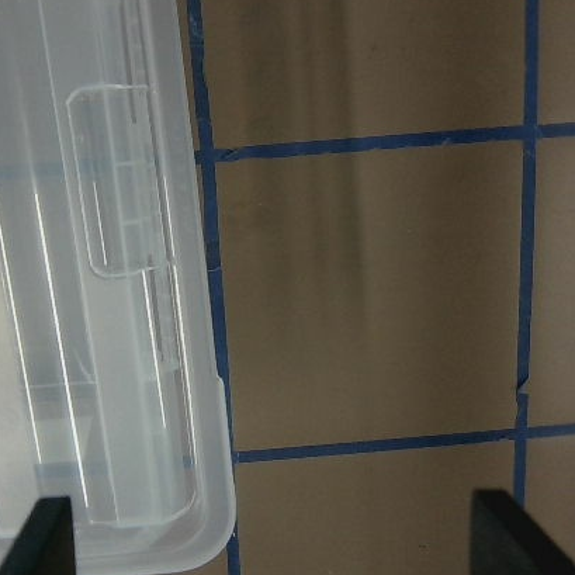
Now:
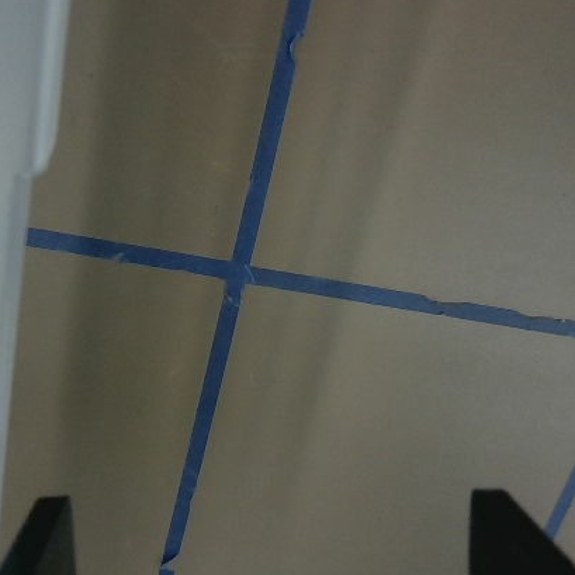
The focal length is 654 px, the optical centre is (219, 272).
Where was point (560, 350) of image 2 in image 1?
out of view
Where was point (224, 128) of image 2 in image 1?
[500, 32]
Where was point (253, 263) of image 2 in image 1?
[539, 122]
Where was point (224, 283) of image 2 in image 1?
[521, 142]
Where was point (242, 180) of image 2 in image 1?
[519, 64]
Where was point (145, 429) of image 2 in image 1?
[485, 272]
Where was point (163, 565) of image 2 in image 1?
[518, 390]
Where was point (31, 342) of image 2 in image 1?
[396, 221]
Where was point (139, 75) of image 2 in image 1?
[440, 12]
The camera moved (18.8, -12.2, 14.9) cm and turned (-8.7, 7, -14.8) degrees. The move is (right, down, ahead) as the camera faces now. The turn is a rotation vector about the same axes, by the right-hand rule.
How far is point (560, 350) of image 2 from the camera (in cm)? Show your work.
Same point in image 1: out of view, so can't triangulate
Depth by eye ≈ 37.3 cm
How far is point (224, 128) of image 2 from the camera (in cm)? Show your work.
Same point in image 1: (500, 32)
Lens distortion: small
With the camera's turn undone = (500, 32) rotated by (8.7, -7, 14.8) degrees = (488, 1)
Parallax in x = 488 − 224 = 264 px
Pixels from centre = 488 − 219 = 269 px
Depth = (focal length × move right − pixels from centre × move ahead) / parallax = (654 × 18.8 − 269 × 14.9) / 264 = (12295.2 − 4008.1) / 264 = 8287.1 / 264 = 31.4 cm
